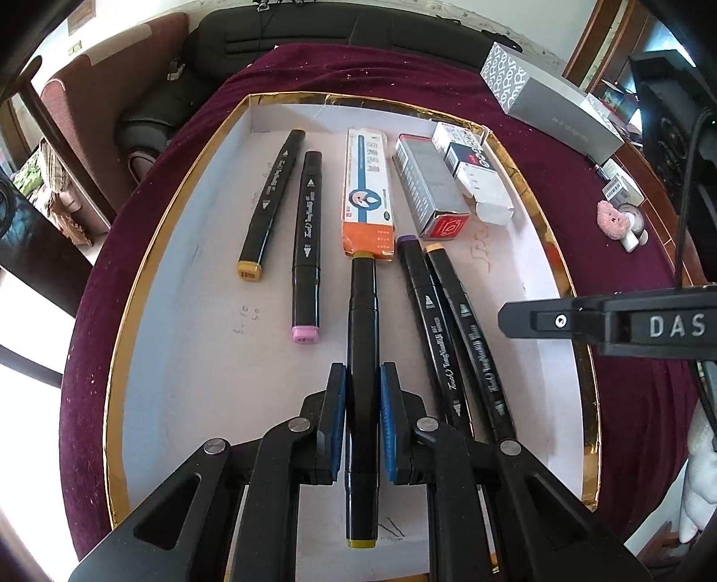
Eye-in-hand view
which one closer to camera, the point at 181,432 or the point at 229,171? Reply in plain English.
The point at 181,432 is closest.
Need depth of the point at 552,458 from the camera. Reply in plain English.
Its depth is about 117 mm.
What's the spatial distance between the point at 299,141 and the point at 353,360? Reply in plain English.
It's about 170 mm.
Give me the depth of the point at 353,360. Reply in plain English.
119 mm or so.
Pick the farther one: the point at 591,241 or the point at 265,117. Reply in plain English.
The farther one is the point at 591,241.
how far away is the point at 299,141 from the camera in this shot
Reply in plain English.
It's roughly 183 mm from the lens.
